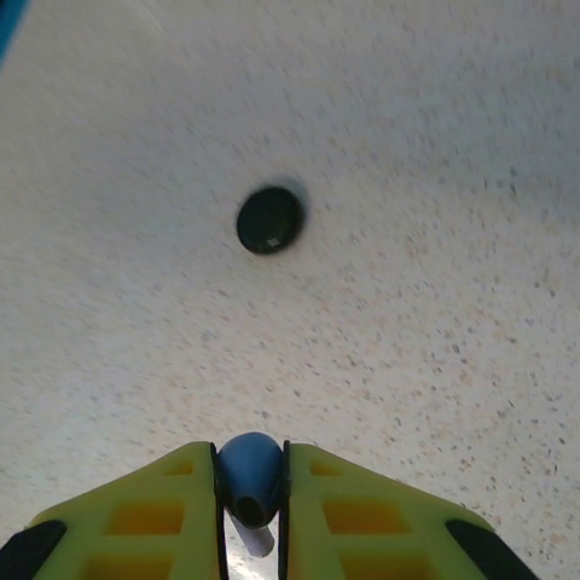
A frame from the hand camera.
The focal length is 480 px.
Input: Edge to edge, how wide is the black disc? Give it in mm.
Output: A gripper closing on the black disc needs an opening of about 48 millimeters.
